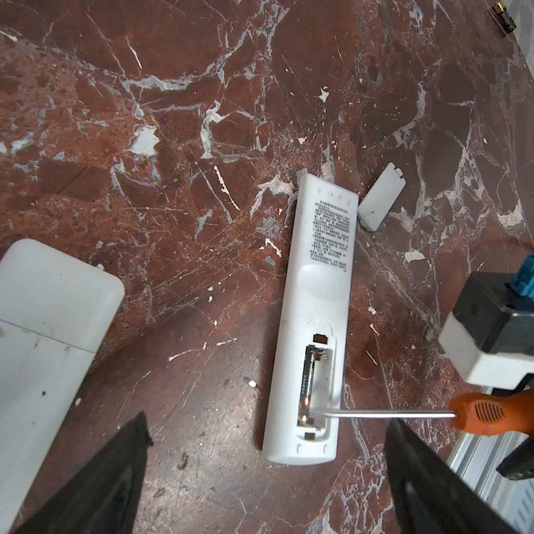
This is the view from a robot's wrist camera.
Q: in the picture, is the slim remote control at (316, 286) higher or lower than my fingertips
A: Higher.
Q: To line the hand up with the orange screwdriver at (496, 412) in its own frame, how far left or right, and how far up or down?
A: Right by 14.7cm, then down by 7.4cm.
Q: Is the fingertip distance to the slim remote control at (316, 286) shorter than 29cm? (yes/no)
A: Yes.
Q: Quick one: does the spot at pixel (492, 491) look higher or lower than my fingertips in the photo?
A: Lower.
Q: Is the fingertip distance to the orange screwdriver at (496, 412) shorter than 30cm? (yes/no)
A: Yes.
